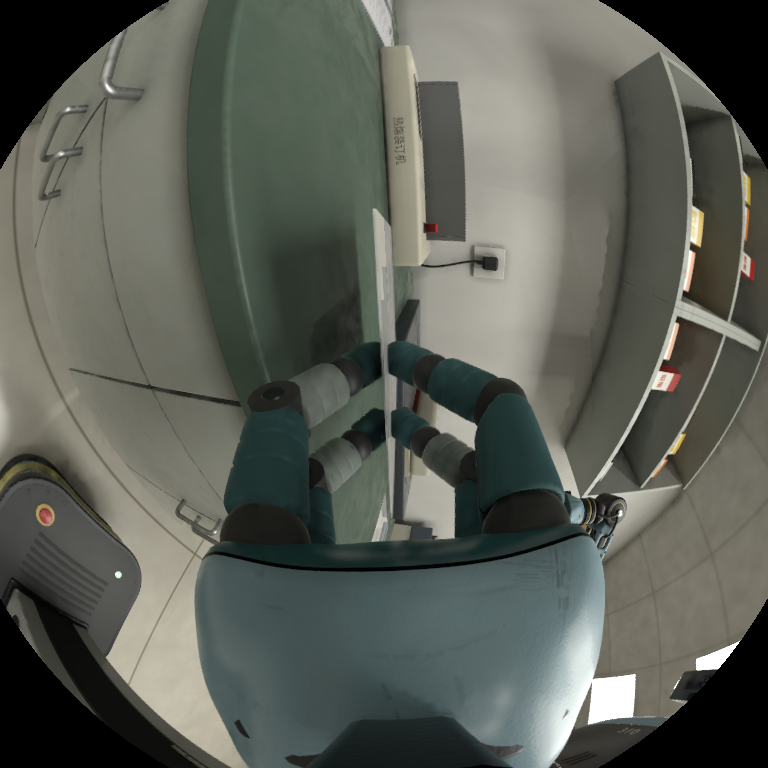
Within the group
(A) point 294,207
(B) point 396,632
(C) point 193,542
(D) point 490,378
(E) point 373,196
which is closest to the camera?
(B) point 396,632

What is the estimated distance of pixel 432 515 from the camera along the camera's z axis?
1.281 metres

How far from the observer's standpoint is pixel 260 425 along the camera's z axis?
6.3 centimetres

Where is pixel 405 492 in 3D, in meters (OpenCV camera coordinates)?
(0.051, 0.257, 0.591)

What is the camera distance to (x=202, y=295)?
0.394 feet

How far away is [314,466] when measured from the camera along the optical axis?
0.100m

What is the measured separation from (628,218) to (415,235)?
0.672 m

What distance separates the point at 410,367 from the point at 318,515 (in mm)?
64

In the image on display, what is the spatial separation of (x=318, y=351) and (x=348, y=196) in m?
0.143

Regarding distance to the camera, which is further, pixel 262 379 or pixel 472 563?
pixel 262 379

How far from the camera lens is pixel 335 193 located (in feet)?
0.546

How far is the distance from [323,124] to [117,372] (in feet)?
1.091

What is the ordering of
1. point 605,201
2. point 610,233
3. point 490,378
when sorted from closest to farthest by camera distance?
point 490,378 < point 605,201 < point 610,233

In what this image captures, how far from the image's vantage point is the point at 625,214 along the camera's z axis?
40.1 centimetres

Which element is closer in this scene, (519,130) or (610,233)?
(519,130)

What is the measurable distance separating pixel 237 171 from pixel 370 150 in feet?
0.791

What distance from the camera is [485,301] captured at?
0.663m

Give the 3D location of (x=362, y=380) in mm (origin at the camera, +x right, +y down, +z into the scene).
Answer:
(-8, -1, 100)

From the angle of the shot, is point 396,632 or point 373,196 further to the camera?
point 373,196

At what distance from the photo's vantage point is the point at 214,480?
25.4 centimetres

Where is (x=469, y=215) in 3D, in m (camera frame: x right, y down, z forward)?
(0.215, -0.423, 0.549)

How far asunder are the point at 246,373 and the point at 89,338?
33.0cm

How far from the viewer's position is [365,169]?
0.720ft
